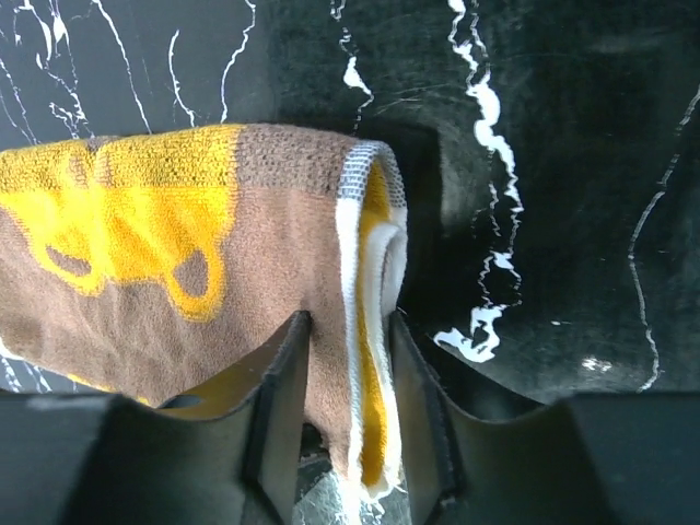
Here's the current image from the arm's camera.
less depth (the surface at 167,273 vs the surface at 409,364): The surface at 409,364.
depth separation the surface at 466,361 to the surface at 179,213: 2 centimetres.
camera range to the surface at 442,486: 6 centimetres.
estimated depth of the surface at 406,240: 14 centimetres.
